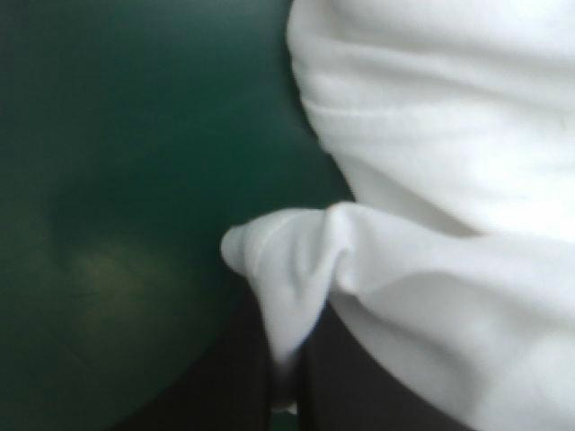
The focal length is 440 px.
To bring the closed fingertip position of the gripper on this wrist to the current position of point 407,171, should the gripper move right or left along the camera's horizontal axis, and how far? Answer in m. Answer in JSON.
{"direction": "right", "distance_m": 0.025}

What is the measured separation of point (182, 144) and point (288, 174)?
2.7cm

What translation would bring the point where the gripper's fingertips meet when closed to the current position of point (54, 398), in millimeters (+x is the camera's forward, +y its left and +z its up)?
(5, 66, -26)

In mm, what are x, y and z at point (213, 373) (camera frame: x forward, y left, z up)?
(73, 12, -30)

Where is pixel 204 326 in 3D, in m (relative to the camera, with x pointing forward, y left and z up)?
(0.122, 0.022, -0.037)

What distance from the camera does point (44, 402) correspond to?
0.126 metres

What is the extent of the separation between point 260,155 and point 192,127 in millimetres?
17

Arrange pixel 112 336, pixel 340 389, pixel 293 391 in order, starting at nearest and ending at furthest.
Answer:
1. pixel 340 389
2. pixel 293 391
3. pixel 112 336

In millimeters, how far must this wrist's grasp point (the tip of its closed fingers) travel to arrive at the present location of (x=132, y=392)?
52

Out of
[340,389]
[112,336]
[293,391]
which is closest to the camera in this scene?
[340,389]

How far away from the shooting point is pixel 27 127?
0.101 metres

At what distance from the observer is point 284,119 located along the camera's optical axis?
0.106 meters

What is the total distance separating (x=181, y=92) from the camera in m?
0.101

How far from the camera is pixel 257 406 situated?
0.064 m

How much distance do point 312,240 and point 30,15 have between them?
0.076m

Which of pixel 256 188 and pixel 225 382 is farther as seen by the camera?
pixel 256 188

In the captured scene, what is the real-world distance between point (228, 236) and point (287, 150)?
2.6 cm

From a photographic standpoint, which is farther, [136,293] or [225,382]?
[136,293]

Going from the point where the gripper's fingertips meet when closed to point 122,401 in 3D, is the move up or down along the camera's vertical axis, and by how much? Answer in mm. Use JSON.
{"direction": "down", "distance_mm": 28}

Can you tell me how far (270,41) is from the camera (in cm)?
10.0

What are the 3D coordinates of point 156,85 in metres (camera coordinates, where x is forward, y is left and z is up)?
(0.101, 0.029, 0.024)

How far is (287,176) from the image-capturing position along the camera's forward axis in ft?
0.361

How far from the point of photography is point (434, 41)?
0.083 metres

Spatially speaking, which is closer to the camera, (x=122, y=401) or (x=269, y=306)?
(x=269, y=306)

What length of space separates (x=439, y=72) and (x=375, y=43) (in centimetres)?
1.4

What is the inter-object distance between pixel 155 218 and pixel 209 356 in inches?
1.70

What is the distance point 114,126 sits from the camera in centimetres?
10.3
